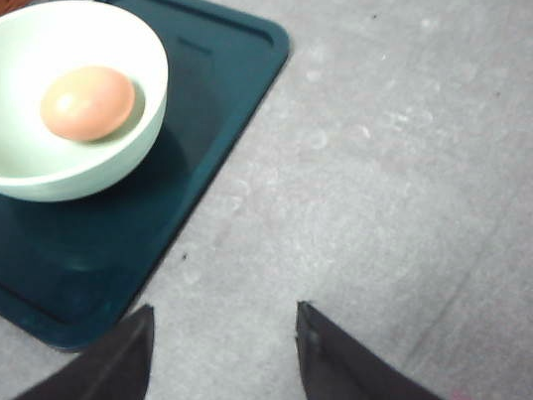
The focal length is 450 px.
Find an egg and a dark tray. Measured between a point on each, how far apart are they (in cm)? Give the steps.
Egg: pixel (88, 102), depth ≈ 26.6 cm
Dark tray: pixel (60, 268), depth ≈ 25.7 cm
Difference in the image plane ≈ 9.8 cm
Depth difference = 26.6 − 25.7 = 0.9 cm
Total distance = √(difference in the image plane² + depth difference²) = √(9.8² + 0.9²) = 9.8 cm
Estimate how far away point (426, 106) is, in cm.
30.2
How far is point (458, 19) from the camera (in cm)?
33.8
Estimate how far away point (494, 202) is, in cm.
26.6
